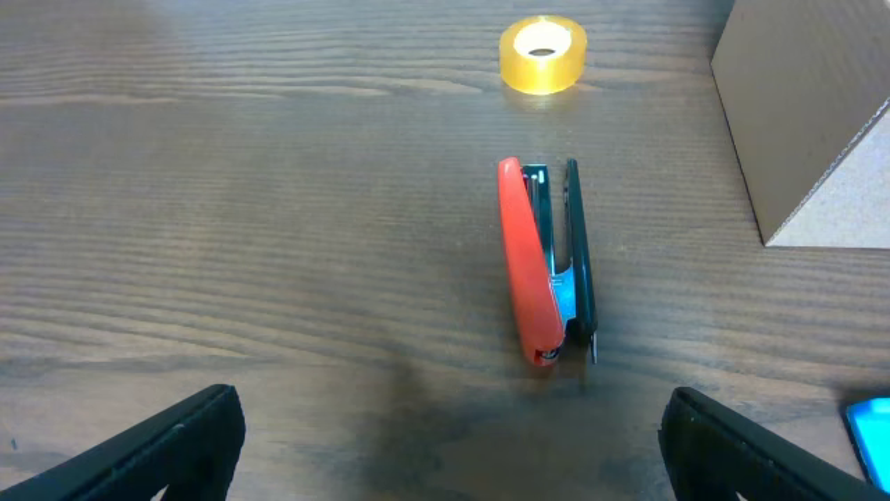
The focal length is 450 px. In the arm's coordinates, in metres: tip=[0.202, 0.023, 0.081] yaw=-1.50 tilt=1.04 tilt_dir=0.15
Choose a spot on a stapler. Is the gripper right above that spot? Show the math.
Stapler: pixel (554, 311)
Spot straight below the gripper: (473, 470)
Error right in the image ~ 0.034 m
Error up in the image ~ 0.054 m
Image right, in the arm's axes = (cos(yaw), sin(yaw)) = (cos(-1.50), sin(-1.50)) = (0.071, -0.997)
Image up, in the arm's axes = (-sin(yaw), cos(yaw)) = (0.997, 0.071)
Move = error right * image right + error up * image up = 0.034 * (0.071, -0.997) + 0.054 * (0.997, 0.071) = (0.056, -0.030) m
Target = tip + move = (0.202, 0.023) + (0.056, -0.030) = (0.258, -0.007) m
Length of the move = sqrt(0.056**2 + (-0.030)**2) = 0.064 m
Lined up (within 0.02 m)? 0.064 >= 0.02, so no
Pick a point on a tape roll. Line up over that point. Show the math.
Tape roll: pixel (545, 41)
Spot straight below the gripper: (473, 470)
Error right in the image ~ 0.050 m
Error up in the image ~ 0.236 m
Image right, in the arm's axes = (cos(yaw), sin(yaw)) = (cos(-1.50), sin(-1.50)) = (0.071, -0.997)
Image up, in the arm's axes = (-sin(yaw), cos(yaw)) = (0.997, 0.071)
Move = error right * image right + error up * image up = 0.050 * (0.071, -0.997) + 0.236 * (0.997, 0.071) = (0.239, -0.033) m
Target = tip + move = (0.202, 0.023) + (0.239, -0.033) = (0.441, -0.010) m
Length of the move = sqrt(0.239**2 + (-0.033)**2) = 0.241 m
Lined up already (within 0.02 m)? 0.241 >= 0.02, so no
